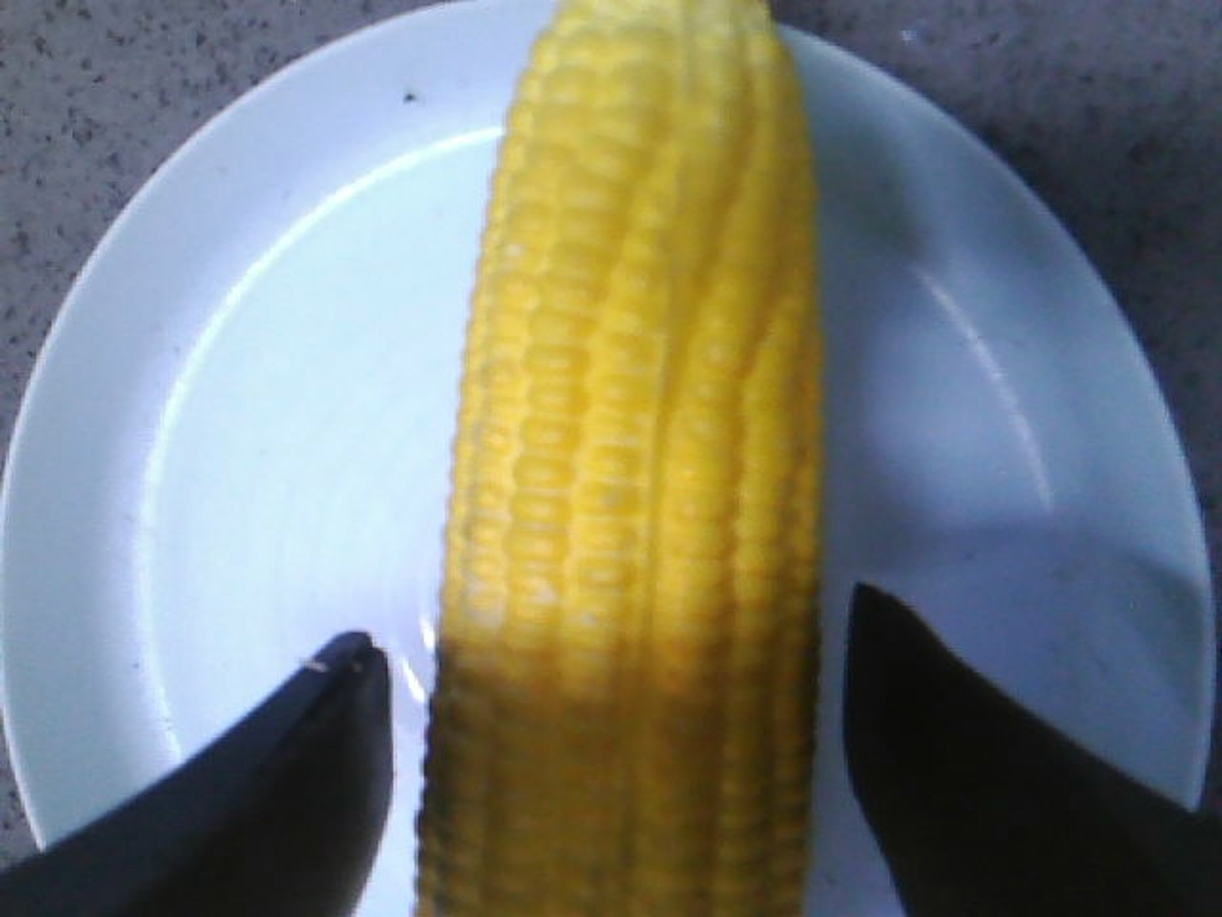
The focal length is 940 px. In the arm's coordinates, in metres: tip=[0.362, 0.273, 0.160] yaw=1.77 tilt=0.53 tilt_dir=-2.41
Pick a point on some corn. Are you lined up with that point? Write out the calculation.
Corn: at (621, 721)
Spot straight below the gripper: (628, 694)
Error right in the picture ≈ 0.005 m
Error up in the picture ≈ 0.000 m
Picture right, in the arm's axes = (cos(yaw), sin(yaw)) = (cos(1.77), sin(1.77)) = (-0.198, 0.980)
Picture up, in the arm's axes = (-sin(yaw), cos(yaw)) = (-0.980, -0.198)
Move = error right × picture right + error up × picture up = 0.005 × (-0.198, 0.980) + 0.000 × (-0.980, -0.198) = (-0.001, 0.005) m
Target = tip + move = (0.362, 0.273) + (-0.001, 0.005) = (0.361, 0.278) m
Distance to move = √((-0.001)² + 0.005²) = 0.005 m
Lined up (within 0.02 m)? 0.005 < 0.02, so yes
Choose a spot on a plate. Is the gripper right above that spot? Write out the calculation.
Plate: at (226, 486)
Spot straight below the gripper: (628, 694)
Error right in the picture ≈ -0.082 m
Error up in the picture ≈ 0.029 m
Picture right, in the arm's axes = (cos(yaw), sin(yaw)) = (cos(1.77), sin(1.77)) = (-0.198, 0.980)
Picture up, in the arm's axes = (-sin(yaw), cos(yaw)) = (-0.980, -0.198)
Move = error right × picture right + error up × picture up = -0.082 × (-0.198, 0.980) + 0.029 × (-0.980, -0.198) = (-0.012, -0.086) m
Target = tip + move = (0.362, 0.273) + (-0.012, -0.086) = (0.350, 0.187) m
Distance to move = √((-0.012)² + (-0.086)²) = 0.087 m
Lined up (within 0.02 m)? 0.087 ≥ 0.02, so no
